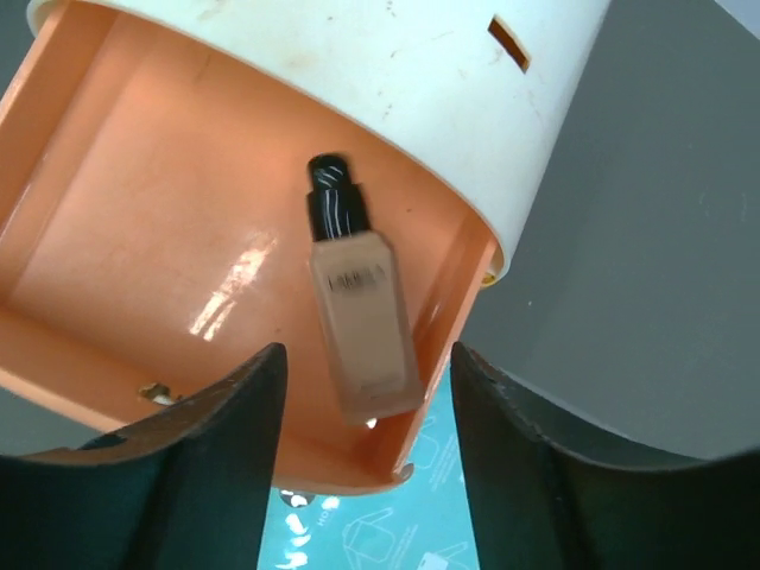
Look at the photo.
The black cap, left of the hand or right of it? For alignment with the black cap, the direction of travel is left.
